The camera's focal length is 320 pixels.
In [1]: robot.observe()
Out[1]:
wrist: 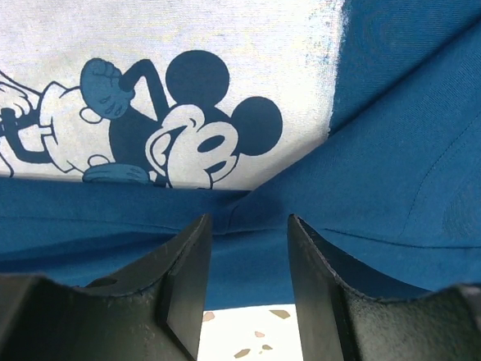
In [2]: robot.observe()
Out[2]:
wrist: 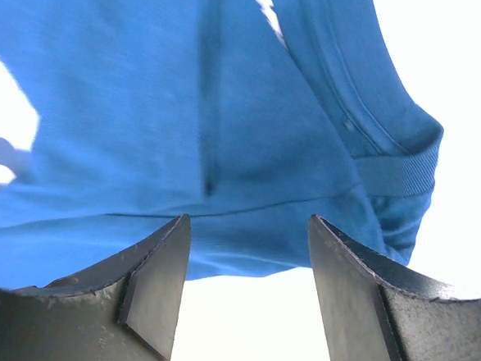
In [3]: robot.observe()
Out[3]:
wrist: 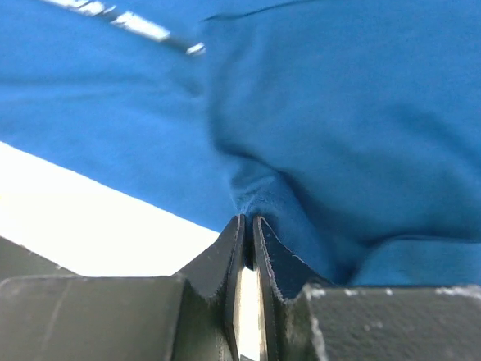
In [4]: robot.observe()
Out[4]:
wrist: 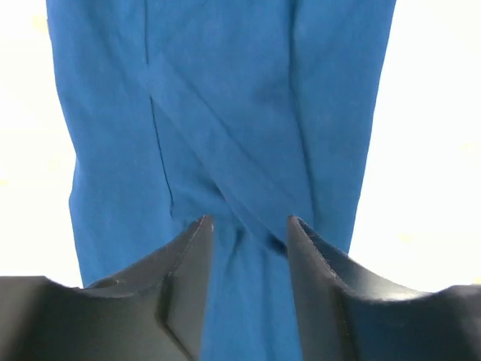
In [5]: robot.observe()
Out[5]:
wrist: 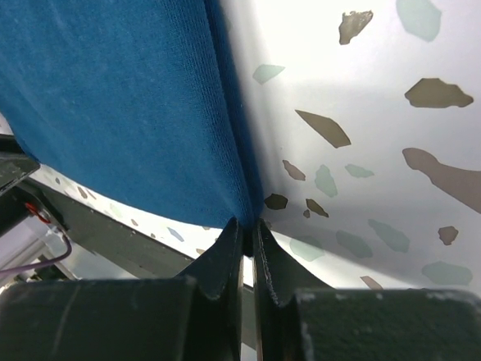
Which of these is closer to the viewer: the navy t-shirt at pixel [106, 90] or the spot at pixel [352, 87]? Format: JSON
{"value": "spot at pixel [352, 87]"}
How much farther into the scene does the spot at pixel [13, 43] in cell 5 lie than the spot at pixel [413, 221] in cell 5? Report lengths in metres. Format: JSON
{"value_m": 0.07}
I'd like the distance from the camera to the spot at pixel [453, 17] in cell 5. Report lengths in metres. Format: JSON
{"value_m": 0.06}
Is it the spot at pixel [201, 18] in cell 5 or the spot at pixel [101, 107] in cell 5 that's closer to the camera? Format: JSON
{"value": "spot at pixel [201, 18] in cell 5"}
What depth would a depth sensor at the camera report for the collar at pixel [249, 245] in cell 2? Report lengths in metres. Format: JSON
{"value_m": 0.19}
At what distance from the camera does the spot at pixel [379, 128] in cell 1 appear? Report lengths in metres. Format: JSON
{"value_m": 0.16}
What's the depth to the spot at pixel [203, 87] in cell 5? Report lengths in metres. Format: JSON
{"value_m": 0.11}
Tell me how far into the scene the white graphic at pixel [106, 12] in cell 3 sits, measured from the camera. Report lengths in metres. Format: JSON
{"value_m": 0.17}
